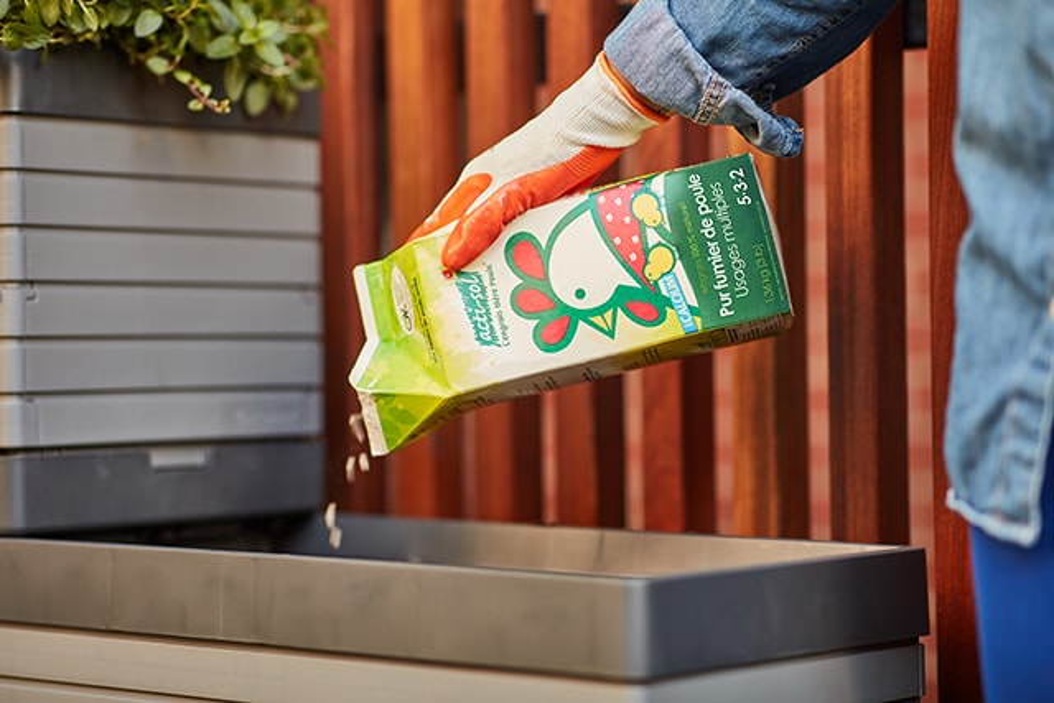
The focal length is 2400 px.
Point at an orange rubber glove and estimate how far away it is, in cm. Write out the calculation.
Position in the image: (540, 162)
Opposite edges: (409, 237), (633, 89)
Apparent span = sqrt((633 - 409)^2 + (237 - 89)^2) = 268 px
True span ≈ 15.4 cm
Distance = focal length * true span / apparent span = 2400 * 15.4 / 268 = 137.9 cm
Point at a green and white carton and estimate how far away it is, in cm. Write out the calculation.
Position in the image: (570, 297)
Opposite edges: (353, 369), (774, 228)
Apparent span = sqrt((774 - 353)^2 + (369 - 228)^2) = 444 px
True span ≈ 25.1 cm
Distance = focal length * true span / apparent span = 2400 * 25.1 / 444 = 135.7 cm
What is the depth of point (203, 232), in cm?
165.8
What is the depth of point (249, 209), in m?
1.684
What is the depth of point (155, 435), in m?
1.627
